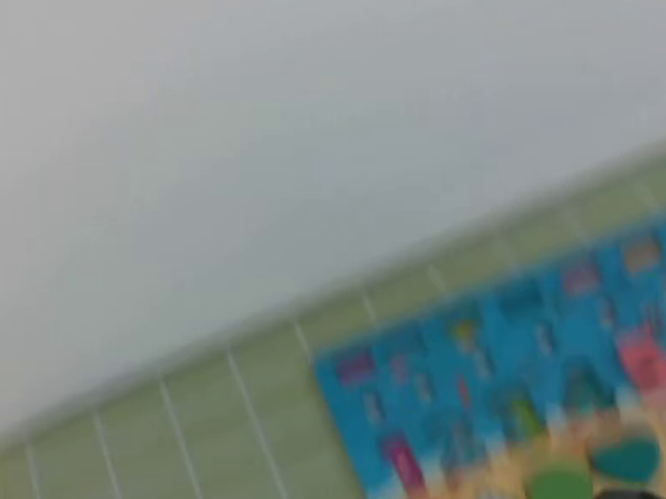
1. What depth would a depth sensor at the camera report for the spot at pixel (530,459)?
around 56.0 cm
2. What depth would a depth sensor at the camera report for the spot at pixel (437,116)?
around 60.3 cm
3. What depth would a depth sensor at the camera report for the board near (471,345)?
around 61.4 cm
4. What depth would a depth sensor at the camera report for the spot at pixel (614,158)?
around 68.7 cm
